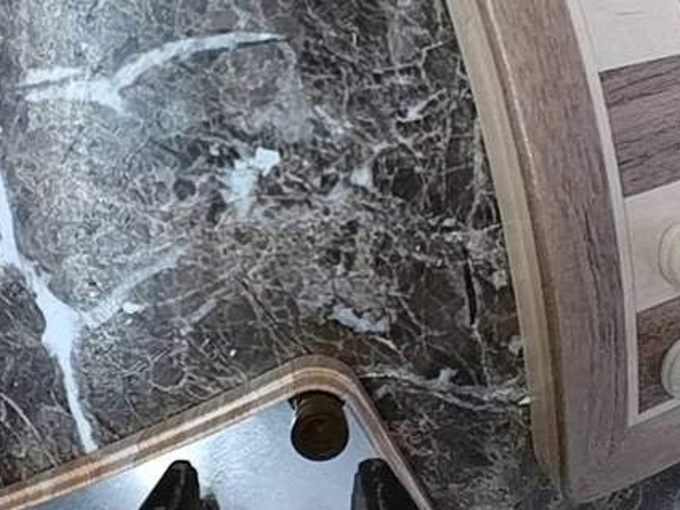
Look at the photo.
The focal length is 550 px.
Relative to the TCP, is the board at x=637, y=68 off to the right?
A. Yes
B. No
A.
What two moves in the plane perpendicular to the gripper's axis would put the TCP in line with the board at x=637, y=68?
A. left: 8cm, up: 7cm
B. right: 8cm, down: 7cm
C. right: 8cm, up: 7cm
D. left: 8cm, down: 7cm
C.
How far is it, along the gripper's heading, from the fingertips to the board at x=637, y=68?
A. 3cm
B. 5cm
B.
